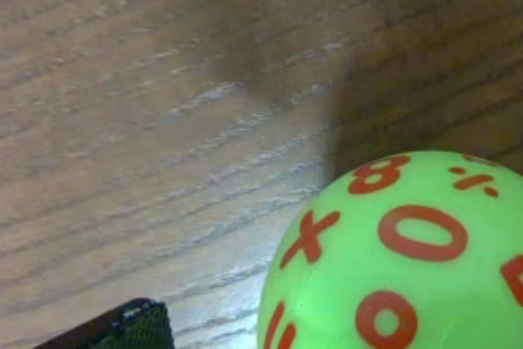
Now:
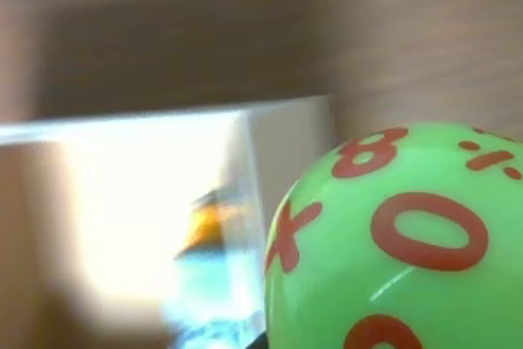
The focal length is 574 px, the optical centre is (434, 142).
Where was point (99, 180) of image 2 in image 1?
out of view
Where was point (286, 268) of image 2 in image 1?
on the gripper
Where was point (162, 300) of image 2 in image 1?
out of view
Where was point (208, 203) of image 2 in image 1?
out of view
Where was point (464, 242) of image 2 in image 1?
moved
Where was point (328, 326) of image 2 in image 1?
moved
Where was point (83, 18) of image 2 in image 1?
out of view
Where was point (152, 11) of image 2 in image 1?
out of view
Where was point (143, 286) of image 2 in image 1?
out of view
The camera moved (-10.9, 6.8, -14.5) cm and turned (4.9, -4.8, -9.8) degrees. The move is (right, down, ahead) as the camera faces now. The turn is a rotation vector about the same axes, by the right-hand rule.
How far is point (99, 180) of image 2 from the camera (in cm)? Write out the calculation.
Match in image 1: out of view, so can't triangulate
Estimated depth ≈ 33.3 cm
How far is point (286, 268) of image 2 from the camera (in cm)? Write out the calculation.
Match in image 1: it moves with the camera, so can't triangulate
Estimated depth ≈ 7.0 cm
